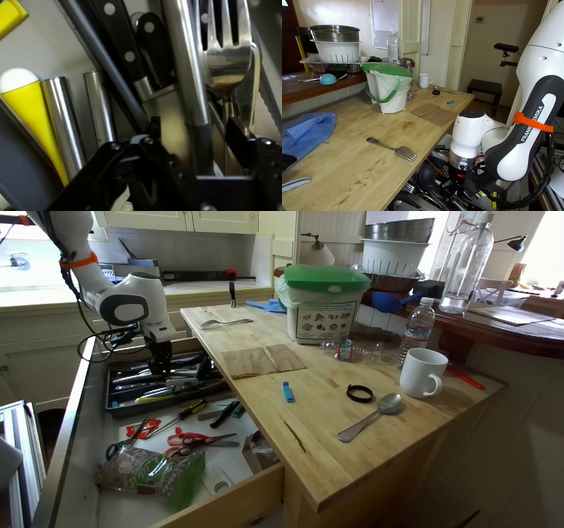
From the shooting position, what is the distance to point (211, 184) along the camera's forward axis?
8.9cm

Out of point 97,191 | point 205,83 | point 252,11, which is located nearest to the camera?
point 97,191

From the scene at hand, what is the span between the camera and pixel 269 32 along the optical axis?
7.45 inches

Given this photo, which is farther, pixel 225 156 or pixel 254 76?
pixel 225 156

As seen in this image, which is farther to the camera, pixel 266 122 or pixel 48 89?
pixel 266 122

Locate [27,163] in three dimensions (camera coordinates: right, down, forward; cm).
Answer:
(-9.8, 5.1, 19.4)

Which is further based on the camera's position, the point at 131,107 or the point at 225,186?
the point at 131,107

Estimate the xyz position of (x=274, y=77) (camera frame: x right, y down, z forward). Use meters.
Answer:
(0.129, -0.027, 0.201)

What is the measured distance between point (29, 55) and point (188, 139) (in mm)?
150

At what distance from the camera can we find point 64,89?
0.577 feet

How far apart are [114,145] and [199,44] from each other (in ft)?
0.309

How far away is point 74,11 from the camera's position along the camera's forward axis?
152 mm

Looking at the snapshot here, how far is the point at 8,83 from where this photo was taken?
0.532ft

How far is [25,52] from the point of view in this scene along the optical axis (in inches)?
7.20

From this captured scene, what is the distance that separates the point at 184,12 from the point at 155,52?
3.7 centimetres

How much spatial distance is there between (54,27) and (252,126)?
0.602ft

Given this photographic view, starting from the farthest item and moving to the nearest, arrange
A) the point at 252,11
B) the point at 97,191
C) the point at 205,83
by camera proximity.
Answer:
the point at 252,11 → the point at 205,83 → the point at 97,191

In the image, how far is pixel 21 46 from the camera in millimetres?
182

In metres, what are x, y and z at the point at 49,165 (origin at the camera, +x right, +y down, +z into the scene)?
(-0.087, 0.057, 0.211)

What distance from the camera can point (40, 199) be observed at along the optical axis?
193mm

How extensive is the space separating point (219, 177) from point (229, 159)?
10.9 cm

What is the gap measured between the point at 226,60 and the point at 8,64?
173 mm

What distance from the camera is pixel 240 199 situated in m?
0.081
